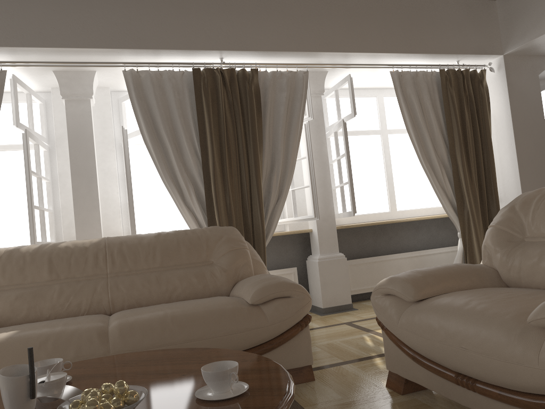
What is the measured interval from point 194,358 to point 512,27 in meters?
4.41

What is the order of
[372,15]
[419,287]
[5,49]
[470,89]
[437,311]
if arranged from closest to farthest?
[437,311] → [419,287] → [5,49] → [372,15] → [470,89]

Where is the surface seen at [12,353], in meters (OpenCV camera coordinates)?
(-1.16, 0.67, 2.11)

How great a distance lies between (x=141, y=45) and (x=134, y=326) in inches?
88.5

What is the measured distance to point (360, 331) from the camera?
356 centimetres

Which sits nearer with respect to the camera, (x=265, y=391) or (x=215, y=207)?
(x=265, y=391)

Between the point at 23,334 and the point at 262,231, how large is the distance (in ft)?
6.50

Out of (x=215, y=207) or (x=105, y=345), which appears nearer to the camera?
(x=105, y=345)

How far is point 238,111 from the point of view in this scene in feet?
12.8

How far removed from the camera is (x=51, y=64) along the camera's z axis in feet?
11.6

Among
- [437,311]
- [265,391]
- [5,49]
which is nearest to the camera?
[265,391]

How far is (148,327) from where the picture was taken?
7.56 ft

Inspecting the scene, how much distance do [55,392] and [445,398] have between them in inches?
64.1

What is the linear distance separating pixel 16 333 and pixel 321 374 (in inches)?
61.8

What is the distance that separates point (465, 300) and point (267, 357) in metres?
1.09

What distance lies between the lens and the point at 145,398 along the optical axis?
4.40 ft

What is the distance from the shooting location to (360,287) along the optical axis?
484 centimetres

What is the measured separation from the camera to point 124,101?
444 centimetres

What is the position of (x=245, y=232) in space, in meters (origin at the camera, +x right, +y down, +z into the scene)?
(-0.22, 0.23, 3.88)

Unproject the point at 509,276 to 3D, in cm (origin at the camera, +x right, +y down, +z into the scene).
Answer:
(109, 33, 217)

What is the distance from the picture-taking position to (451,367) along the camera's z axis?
180 cm

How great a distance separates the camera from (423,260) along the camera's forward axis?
509cm

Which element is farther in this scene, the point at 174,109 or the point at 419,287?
the point at 174,109
